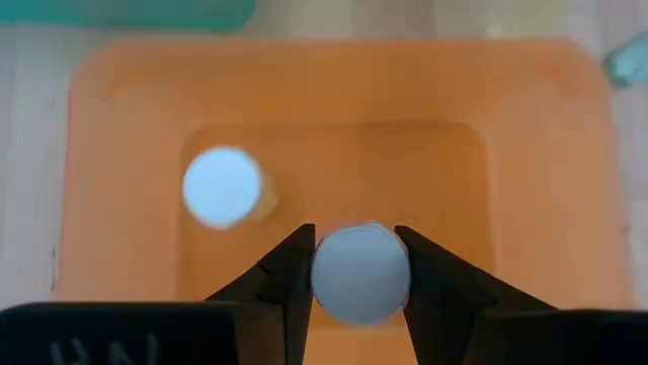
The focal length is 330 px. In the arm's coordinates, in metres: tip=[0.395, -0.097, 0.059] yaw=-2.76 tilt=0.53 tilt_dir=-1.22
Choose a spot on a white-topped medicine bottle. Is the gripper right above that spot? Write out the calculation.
White-topped medicine bottle: pixel (360, 276)
Spot straight below the gripper: (357, 243)
Gap right in the picture ≈ -0.002 m
Gap up in the picture ≈ -0.008 m
Picture right, in the arm's axes = (cos(yaw), sin(yaw)) = (cos(-2.76), sin(-2.76)) = (-0.928, -0.372)
Picture up, in the arm's axes = (-sin(yaw), cos(yaw)) = (0.372, -0.928)
Move = gap right × picture right + gap up × picture up = -0.002 × (-0.928, -0.372) + (-0.008) × (0.372, -0.928) = (-0.001, 0.008) m
New position = tip + move = (0.395, -0.097) + (-0.001, 0.008) = (0.394, -0.089) m
Distance to move = √((-0.001)² + 0.008²) = 0.008 m
Lined up (within 0.02 m)? 0.008 < 0.02, so yes
